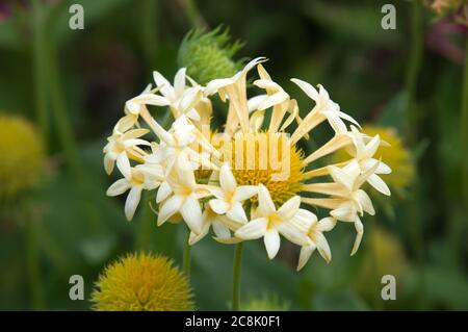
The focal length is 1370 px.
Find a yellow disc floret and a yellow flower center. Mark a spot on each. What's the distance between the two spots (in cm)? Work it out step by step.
Yellow disc floret: pixel (143, 285), depth ≈ 29.7 cm
Yellow flower center: pixel (267, 163), depth ≈ 30.1 cm
Gap in the image plane ≈ 3.8 cm
Depth gap = 30.1 − 29.7 = 0.4 cm
Distance = √(gap in the image plane² + depth gap²) = √(3.8² + 0.4²) = 3.8 cm
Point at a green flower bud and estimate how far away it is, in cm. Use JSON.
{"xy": [209, 55], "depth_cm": 34.1}
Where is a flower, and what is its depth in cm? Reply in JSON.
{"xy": [251, 161], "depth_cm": 29.8}
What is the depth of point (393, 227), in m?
0.50
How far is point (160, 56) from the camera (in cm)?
42.2
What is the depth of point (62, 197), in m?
0.51
